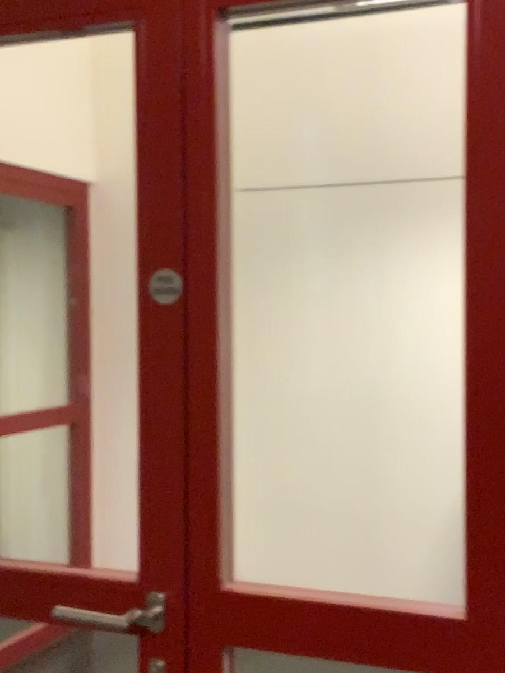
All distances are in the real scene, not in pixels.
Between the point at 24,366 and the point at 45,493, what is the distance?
2.44ft

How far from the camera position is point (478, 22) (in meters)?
1.30

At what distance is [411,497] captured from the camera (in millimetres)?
4128

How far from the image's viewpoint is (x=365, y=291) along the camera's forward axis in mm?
4188

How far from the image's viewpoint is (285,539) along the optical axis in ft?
14.3

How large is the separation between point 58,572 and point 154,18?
0.99m

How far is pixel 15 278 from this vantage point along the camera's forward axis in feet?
16.3

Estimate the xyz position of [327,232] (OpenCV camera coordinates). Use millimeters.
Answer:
(352, -491, 4251)

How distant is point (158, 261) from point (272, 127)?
117 inches

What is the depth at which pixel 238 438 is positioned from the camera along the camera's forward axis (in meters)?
4.42

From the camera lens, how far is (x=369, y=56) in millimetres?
4128

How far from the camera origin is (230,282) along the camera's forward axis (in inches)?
173

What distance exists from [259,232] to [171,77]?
2.89 meters

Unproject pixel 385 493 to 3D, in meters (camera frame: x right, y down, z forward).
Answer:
(0.62, 0.73, 4.18)

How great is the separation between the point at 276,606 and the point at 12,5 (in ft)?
3.73

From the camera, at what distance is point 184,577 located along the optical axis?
4.99 feet

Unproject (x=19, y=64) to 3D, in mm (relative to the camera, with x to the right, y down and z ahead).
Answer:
(-1021, -1199, 4041)

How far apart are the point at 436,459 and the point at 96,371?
170 centimetres
